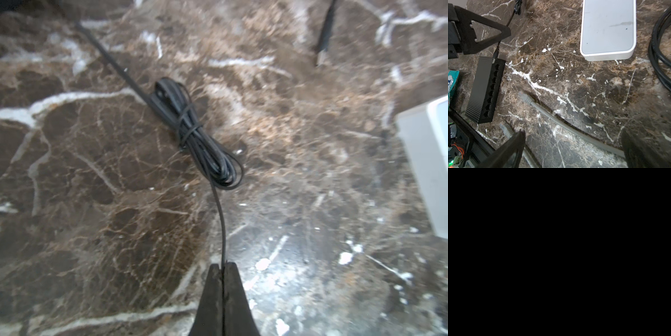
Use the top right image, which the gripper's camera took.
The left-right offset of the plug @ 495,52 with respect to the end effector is 19.7 centimeters to the left.
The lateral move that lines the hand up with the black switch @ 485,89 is 19.7 centimeters to the left.
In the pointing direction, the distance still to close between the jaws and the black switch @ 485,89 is 13.1 centimeters.
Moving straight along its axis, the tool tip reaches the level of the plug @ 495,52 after 19.7 centimeters.
